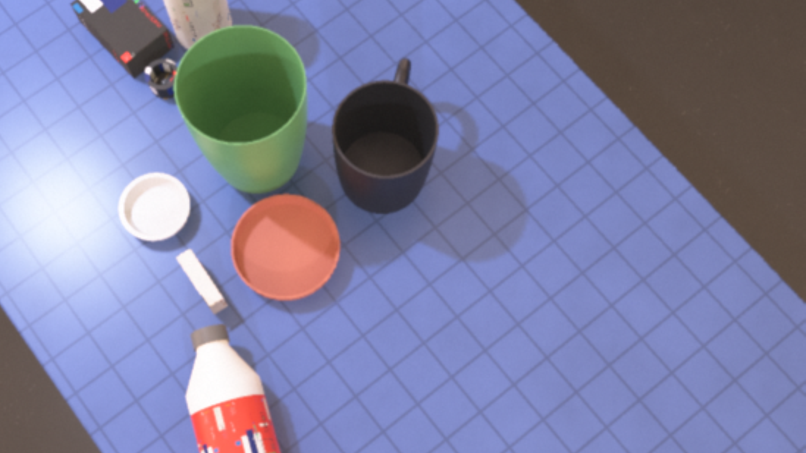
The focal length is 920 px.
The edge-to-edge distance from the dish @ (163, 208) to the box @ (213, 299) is 2.4 cm.
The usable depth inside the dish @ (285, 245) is 1.4 cm.
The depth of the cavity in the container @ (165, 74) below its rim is 1.7 cm.
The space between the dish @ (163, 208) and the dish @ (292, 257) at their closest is 4.3 cm.
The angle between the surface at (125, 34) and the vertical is 90°.
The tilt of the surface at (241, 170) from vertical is 4°.
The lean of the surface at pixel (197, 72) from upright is 2°.
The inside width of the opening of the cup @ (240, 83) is 9.7 cm.
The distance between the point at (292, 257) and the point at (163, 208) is 12.3 cm.
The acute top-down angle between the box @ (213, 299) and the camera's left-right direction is 54°.
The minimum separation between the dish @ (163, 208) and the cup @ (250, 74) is 3.1 cm.
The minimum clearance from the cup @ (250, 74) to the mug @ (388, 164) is 2.1 cm.
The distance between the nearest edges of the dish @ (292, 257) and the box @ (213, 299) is 2.2 cm.
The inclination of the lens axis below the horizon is 72°.
